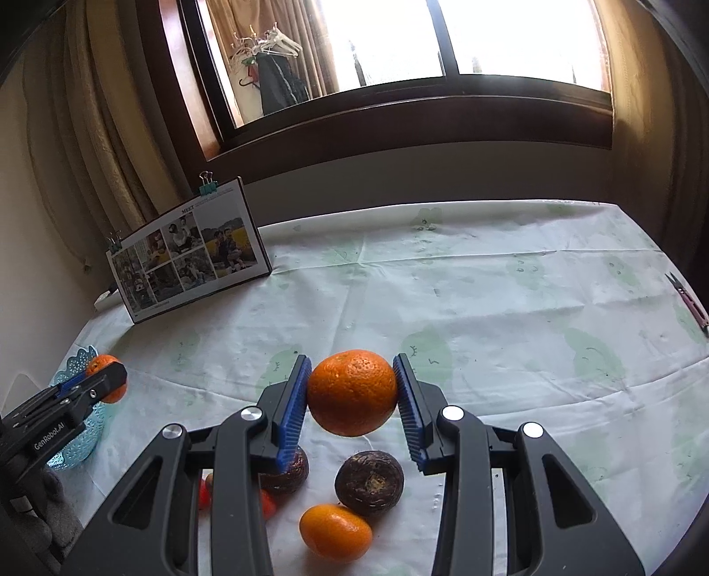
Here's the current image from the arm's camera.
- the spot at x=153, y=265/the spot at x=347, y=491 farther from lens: spot at x=153, y=265
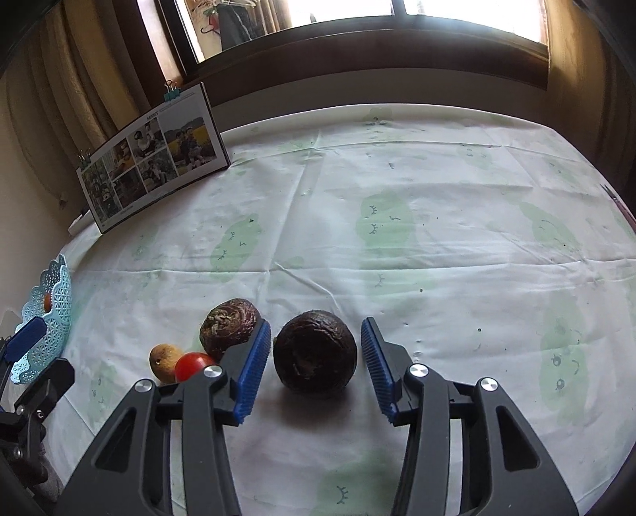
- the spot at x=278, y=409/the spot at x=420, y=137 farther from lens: spot at x=420, y=137
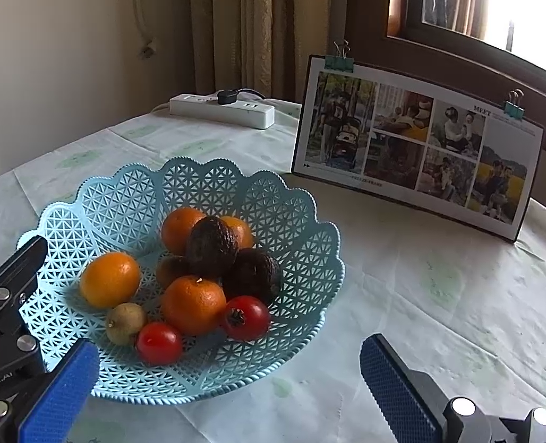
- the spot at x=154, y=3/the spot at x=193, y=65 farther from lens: spot at x=193, y=65
